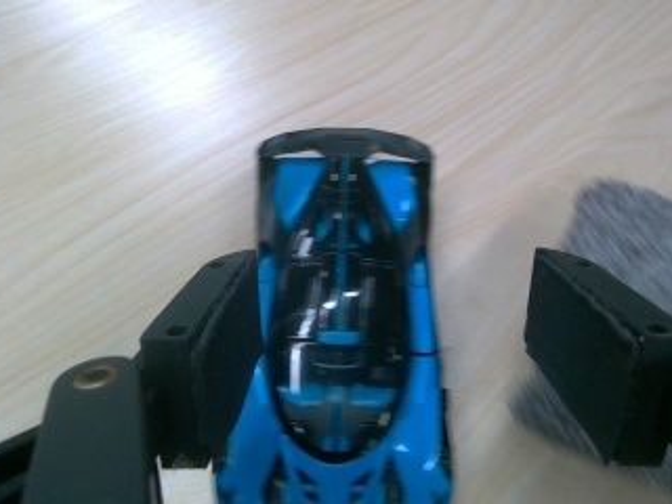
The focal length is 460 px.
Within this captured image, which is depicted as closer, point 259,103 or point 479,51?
point 259,103

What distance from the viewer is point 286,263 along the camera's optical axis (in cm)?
15.4

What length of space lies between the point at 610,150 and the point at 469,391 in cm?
15.0

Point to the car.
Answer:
(347, 339)

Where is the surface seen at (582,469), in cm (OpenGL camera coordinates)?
(8.1, -7.2, -14.6)

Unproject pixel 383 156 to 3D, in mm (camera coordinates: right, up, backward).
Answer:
(19, 37, -177)

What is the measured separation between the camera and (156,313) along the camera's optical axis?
6.86 inches

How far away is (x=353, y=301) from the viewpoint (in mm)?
145

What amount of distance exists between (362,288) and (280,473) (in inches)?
2.32

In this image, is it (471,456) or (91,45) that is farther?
(91,45)

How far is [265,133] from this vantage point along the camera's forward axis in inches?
8.91

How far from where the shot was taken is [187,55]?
0.26m

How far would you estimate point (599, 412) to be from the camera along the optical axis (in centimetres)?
6.9

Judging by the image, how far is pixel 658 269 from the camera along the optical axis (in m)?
0.19

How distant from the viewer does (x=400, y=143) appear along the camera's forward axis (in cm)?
17.7

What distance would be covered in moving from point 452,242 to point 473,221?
1.6 cm

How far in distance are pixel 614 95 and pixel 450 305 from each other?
0.17 metres

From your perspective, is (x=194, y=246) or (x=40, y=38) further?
(x=40, y=38)
